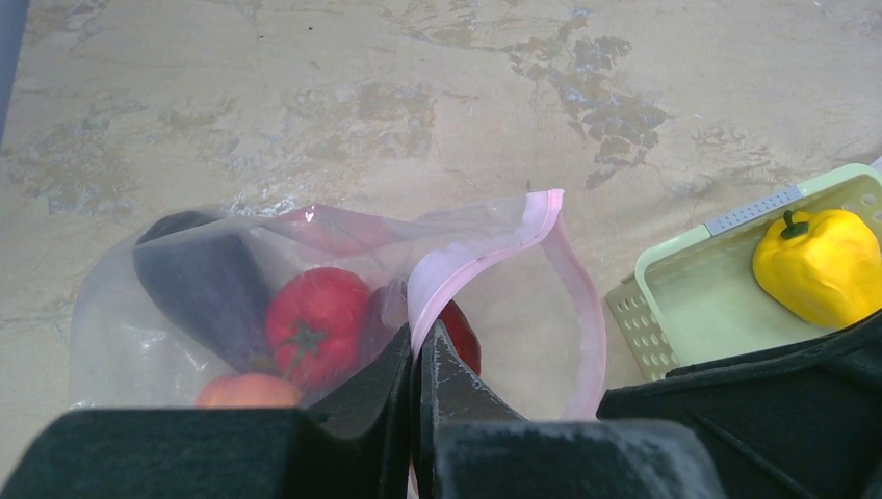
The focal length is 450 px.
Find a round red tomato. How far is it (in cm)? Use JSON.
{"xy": [313, 321], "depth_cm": 28.3}
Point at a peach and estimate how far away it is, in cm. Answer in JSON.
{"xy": [244, 392], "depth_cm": 27.9}
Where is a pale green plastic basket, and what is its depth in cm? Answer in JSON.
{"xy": [686, 313], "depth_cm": 37.7}
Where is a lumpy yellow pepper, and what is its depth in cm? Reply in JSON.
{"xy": [816, 260], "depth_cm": 32.4}
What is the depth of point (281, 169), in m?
0.403
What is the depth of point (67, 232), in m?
0.381
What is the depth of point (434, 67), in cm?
43.9
